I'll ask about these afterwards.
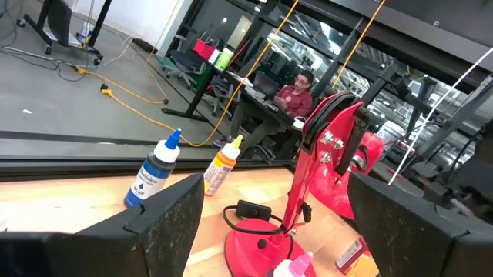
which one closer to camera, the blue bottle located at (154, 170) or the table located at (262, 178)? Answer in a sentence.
It looks like the blue bottle is nearer.
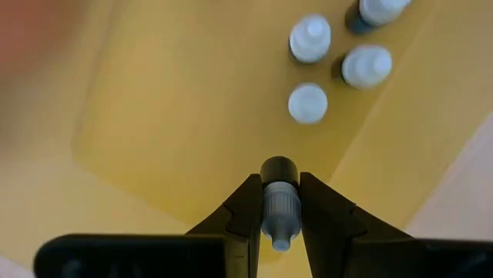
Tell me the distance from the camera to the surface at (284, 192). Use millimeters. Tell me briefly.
About 87mm.
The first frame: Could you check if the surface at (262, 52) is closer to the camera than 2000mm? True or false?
False
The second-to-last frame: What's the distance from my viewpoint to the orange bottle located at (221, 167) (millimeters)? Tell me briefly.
418mm.
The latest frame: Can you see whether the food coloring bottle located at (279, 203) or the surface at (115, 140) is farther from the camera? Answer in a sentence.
The surface at (115, 140) is deeper.
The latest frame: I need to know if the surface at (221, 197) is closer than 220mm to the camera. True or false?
True
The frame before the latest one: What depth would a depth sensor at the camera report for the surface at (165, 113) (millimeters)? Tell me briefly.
Around 2764mm.
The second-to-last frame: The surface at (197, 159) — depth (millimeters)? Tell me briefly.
Roughly 489mm.
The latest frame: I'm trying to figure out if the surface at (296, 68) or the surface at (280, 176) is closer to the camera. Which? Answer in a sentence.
It's the surface at (280, 176).
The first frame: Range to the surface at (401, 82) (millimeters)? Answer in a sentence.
That's 1179mm.
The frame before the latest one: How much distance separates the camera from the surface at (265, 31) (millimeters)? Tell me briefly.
Roughly 3402mm.
